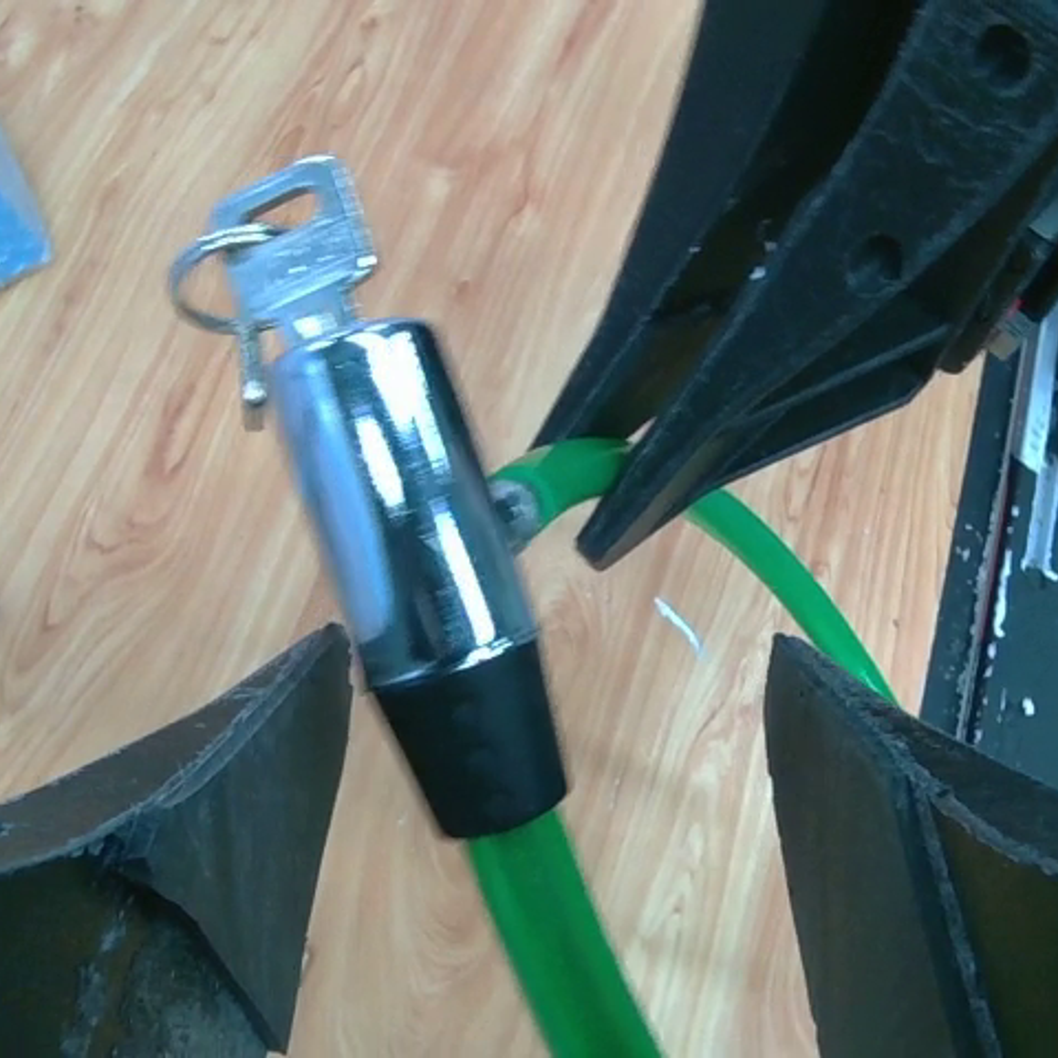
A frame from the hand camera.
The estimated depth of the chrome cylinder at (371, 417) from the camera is 0.104 meters.
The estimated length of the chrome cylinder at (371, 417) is 0.040 meters.
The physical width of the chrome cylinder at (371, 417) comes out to 0.020 meters.
